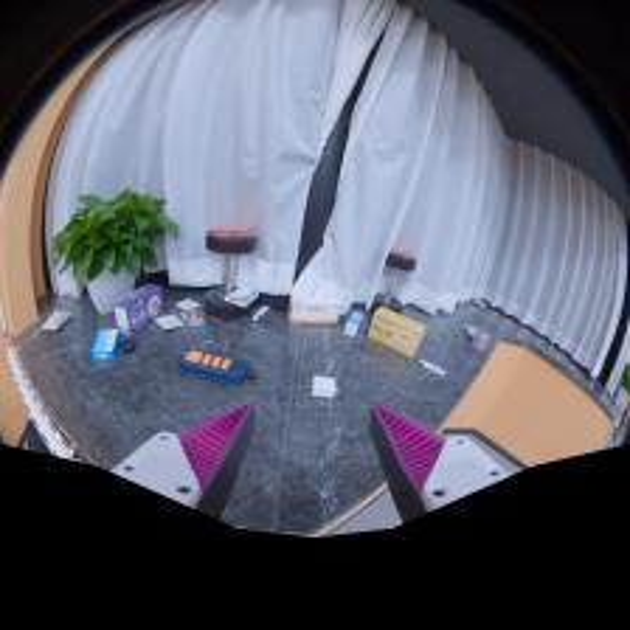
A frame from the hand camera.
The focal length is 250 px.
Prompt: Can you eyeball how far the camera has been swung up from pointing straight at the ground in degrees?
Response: about 64 degrees

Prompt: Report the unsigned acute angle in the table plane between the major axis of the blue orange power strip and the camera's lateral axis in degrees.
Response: about 1 degree

